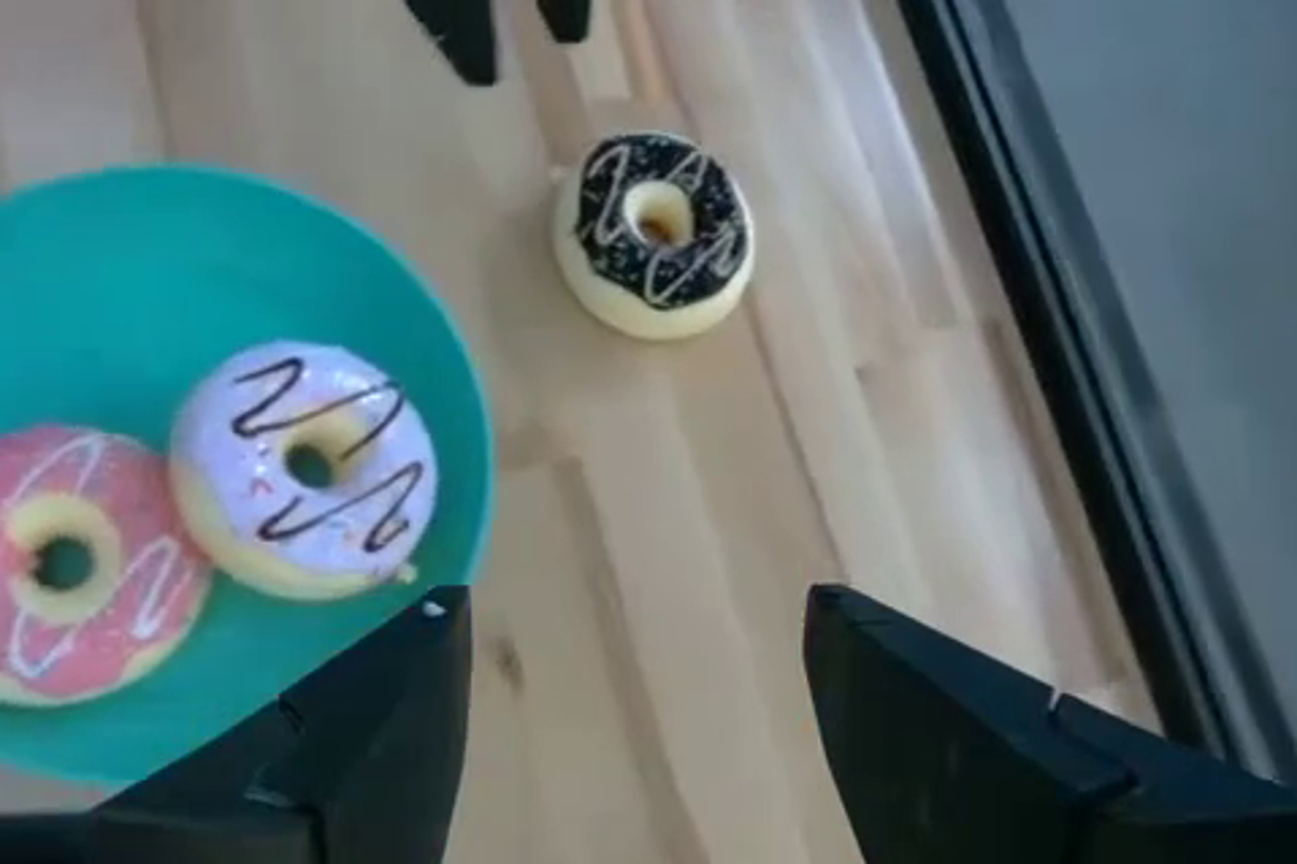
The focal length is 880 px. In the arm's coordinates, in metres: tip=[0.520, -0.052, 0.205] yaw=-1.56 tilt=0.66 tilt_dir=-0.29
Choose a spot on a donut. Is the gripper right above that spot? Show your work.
Donut: pixel (41, 640)
Where the gripper would land: (466, 691)
Offset right in the picture: about -0.125 m
Offset up in the picture: about 0.010 m
Picture right, in the arm's axes = (cos(yaw), sin(yaw)) = (cos(-1.56), sin(-1.56)) = (0.011, -1.000)
Picture up, in the arm's axes = (-sin(yaw), cos(yaw)) = (1.000, 0.011)
Move = offset right * picture right + offset up * picture up = -0.125 * (0.011, -1.000) + 0.010 * (1.000, 0.011) = (0.009, 0.125) m
New position = tip + move = (0.520, -0.052) + (0.009, 0.125) = (0.529, 0.073) m
Length of the move = sqrt(0.009^2 + 0.125^2) = 0.125 m
Lined up (within 0.02 m)? 0.125 >= 0.02, so no
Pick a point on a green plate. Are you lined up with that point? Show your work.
Green plate: pixel (58, 315)
Where the gripper would land: (466, 691)
Offset right in the picture: about -0.142 m
Offset up in the picture: about 0.119 m
Picture right, in the arm's axes = (cos(yaw), sin(yaw)) = (cos(-1.56), sin(-1.56)) = (0.011, -1.000)
Picture up, in the arm's axes = (-sin(yaw), cos(yaw)) = (1.000, 0.011)
Move = offset right * picture right + offset up * picture up = -0.142 * (0.011, -1.000) + 0.119 * (1.000, 0.011) = (0.117, 0.143) m
New position = tip + move = (0.520, -0.052) + (0.117, 0.143) = (0.637, 0.091) m
Length of the move = sqrt(0.117^2 + 0.143^2) = 0.185 m
Lined up (within 0.02 m)? 0.185 >= 0.02, so no
